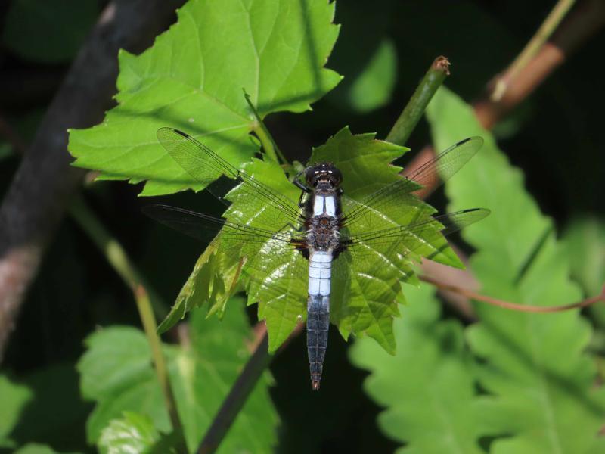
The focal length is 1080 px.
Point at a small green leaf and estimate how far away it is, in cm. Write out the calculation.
Location: (351, 273)
Endpoints: (160, 328), (428, 205)
Apparent span = sqrt((428 - 160)**2 + (328 - 205)**2) = 295 px
Real span ~ 5.0 cm
Distance from the camera = focal length * real span / apparent span = 1080 * 5.0 / 295 = 18.3 cm
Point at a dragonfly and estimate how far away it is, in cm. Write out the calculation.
Location: (312, 224)
Endpoints: (143, 209), (482, 218)
Apparent span = sqrt((482 - 143)**2 + (218 - 209)**2) = 339 px
Real span ~ 6.0 cm
Distance from the camera = focal length * real span / apparent span = 1080 * 6.0 / 339 = 19.1 cm
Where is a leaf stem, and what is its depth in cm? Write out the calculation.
Location: (138, 293)
Endpoints: (79, 195), (178, 427)
Apparent span = sqrt((178 - 79)**2 + (427 - 195)**2) = 252 px
Real span ~ 5.6 cm
Distance from the camera = focal length * real span / apparent span = 1080 * 5.6 / 252 = 24.0 cm
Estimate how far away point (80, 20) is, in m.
0.284
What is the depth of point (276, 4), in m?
0.195
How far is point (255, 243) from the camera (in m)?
0.187
